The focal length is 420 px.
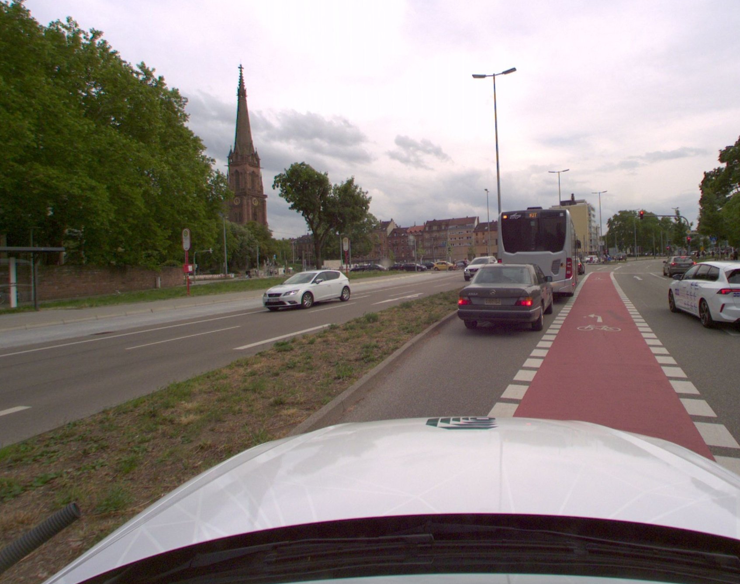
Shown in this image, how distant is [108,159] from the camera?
29122 millimetres

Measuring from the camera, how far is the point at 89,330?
15696 mm

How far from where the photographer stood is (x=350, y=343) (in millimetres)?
7790

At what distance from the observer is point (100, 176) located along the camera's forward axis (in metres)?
29.3

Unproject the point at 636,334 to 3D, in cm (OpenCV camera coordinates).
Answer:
(523, 86, 755)

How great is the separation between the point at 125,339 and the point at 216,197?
39.9m

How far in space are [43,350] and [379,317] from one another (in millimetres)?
7867

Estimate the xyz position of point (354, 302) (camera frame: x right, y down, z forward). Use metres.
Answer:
(-0.50, 0.40, 18.29)

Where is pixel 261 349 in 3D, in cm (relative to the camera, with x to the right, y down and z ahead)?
(-189, 103, 856)

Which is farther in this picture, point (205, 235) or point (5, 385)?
point (205, 235)

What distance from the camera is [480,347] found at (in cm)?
736

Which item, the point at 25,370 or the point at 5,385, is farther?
the point at 25,370

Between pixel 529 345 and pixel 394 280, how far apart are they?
2986cm

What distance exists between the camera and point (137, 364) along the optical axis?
8.39 metres

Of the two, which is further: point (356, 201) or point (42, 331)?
point (356, 201)

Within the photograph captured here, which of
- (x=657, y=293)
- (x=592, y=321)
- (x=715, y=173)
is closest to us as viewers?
(x=592, y=321)

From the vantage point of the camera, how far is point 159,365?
810 centimetres

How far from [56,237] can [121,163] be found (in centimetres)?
837

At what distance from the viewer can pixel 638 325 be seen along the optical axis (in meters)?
8.47

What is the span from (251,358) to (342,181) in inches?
1488

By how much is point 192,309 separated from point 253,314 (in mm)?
5155

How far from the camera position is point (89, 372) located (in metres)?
8.01

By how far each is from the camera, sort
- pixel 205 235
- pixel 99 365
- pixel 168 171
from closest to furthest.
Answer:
pixel 99 365, pixel 168 171, pixel 205 235
